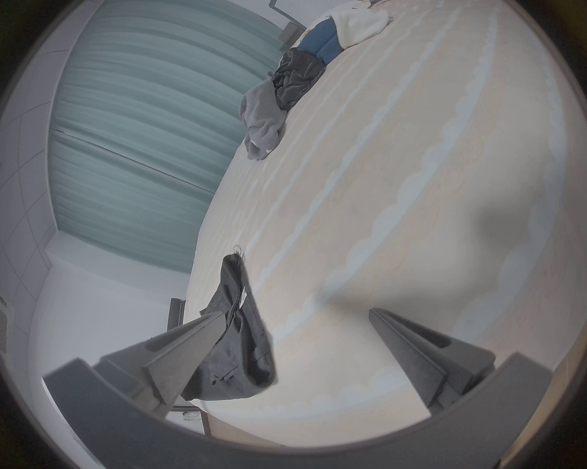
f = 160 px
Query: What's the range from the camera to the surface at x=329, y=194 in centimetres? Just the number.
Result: 15.0
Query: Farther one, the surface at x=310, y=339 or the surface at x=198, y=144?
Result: surface at x=198, y=144
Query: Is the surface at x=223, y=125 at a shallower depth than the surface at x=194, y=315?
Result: No.
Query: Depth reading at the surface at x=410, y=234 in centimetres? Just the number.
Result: 8.2
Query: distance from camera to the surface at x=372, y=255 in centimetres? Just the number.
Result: 9.9
